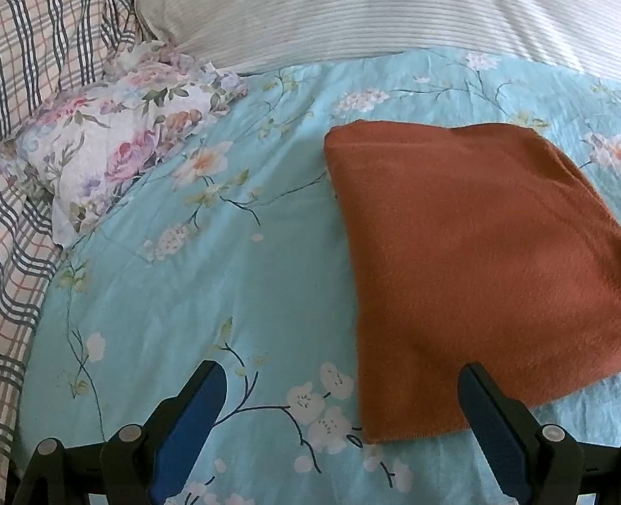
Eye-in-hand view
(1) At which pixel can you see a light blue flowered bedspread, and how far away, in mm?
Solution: column 198, row 321, 249 mm
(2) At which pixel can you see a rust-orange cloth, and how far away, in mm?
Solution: column 486, row 284, 174 mm
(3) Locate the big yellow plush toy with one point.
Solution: Not in view.
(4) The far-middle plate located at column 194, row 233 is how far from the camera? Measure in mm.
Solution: Not in view.
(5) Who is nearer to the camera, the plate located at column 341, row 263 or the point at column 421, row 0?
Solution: Not in frame.
